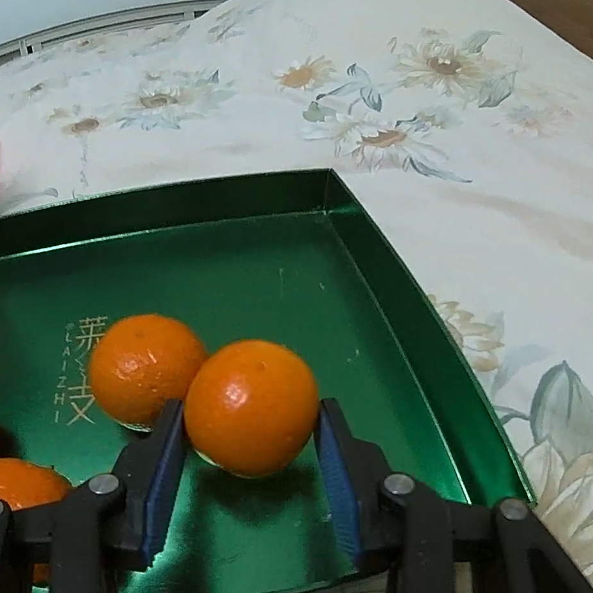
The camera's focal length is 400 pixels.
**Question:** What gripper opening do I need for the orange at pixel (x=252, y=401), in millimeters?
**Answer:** Approximately 36 millimeters.

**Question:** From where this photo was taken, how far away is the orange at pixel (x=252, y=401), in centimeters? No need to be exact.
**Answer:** 10 centimeters.

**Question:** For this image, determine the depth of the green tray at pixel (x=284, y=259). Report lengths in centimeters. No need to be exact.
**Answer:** Its depth is about 22 centimeters.

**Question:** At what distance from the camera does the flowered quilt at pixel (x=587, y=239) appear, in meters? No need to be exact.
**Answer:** Roughly 0.20 meters from the viewpoint.

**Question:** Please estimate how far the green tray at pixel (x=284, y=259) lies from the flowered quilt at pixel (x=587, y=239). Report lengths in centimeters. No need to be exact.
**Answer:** Roughly 22 centimeters.

